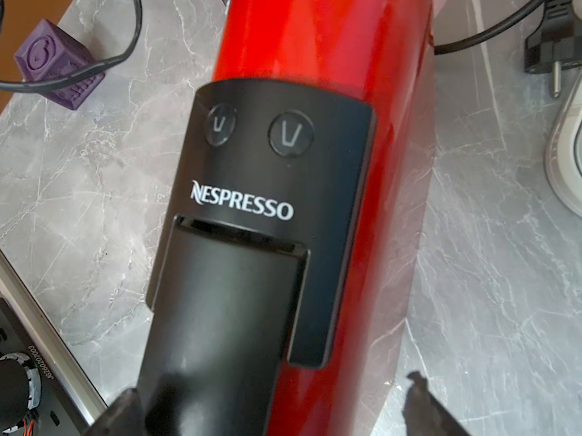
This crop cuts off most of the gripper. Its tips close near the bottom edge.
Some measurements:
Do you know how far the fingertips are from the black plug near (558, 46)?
about 27.7 centimeters
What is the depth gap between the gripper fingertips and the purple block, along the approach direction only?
about 32.9 centimeters
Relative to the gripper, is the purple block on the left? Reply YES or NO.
YES
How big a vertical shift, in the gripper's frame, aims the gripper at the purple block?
5.5 centimeters up
